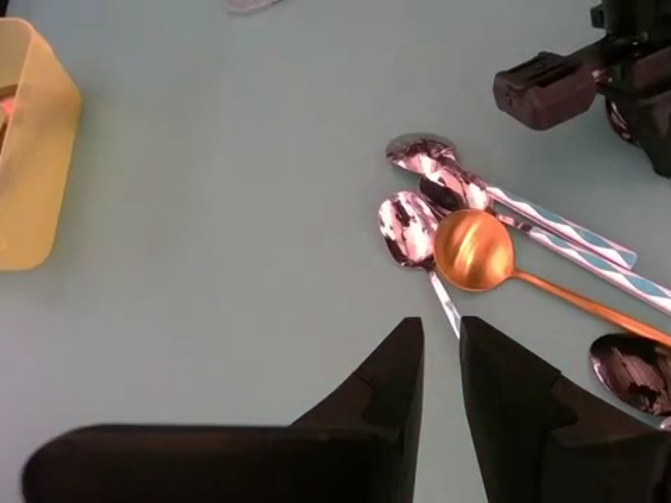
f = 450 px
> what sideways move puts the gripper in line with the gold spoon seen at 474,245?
Around 3.4 cm right.
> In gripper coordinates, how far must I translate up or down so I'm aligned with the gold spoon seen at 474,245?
It's 2.8 cm down.
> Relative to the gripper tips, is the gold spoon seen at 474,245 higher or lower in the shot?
The gold spoon seen at 474,245 is higher in the shot.
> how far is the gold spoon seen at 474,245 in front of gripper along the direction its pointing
Still 15.4 cm.
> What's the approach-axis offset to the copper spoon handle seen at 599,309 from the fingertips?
13.8 cm ahead.
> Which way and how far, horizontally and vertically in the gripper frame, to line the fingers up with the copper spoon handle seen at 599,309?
You'd move 10.6 cm right and 6.2 cm down.
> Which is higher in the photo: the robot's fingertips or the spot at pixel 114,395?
In the photo, the robot's fingertips appear higher than the spot at pixel 114,395.
